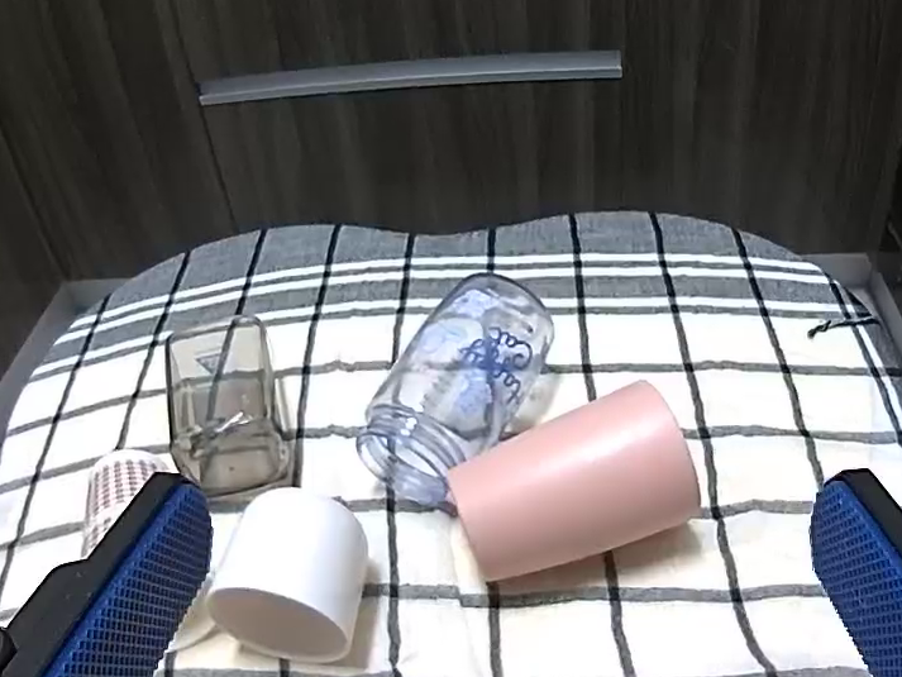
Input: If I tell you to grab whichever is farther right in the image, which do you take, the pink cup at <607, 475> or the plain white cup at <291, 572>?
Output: The pink cup
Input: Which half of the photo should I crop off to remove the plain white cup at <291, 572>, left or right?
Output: Left
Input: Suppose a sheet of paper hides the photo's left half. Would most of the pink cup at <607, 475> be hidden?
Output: No
